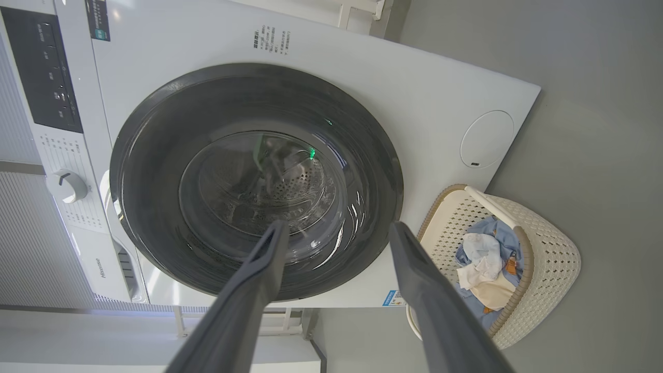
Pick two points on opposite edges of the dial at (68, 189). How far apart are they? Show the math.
Real size ~ 5.2 cm
Endpoints: (60, 169), (73, 202)
Apparent size = sqrt((73 - 60)**2 + (202 - 169)**2) = 35 px
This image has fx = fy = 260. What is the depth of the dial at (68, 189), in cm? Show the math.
Depth = focal length * real size / apparent size = 260 * 5.2 / 35 = 38.6 cm
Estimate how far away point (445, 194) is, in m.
0.457
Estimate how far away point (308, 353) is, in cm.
165.9
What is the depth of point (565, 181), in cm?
38.3
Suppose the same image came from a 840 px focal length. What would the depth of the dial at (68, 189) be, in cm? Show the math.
Depth = focal length * real size / apparent size = 840 * 5.2 / 35 = 124.8 cm
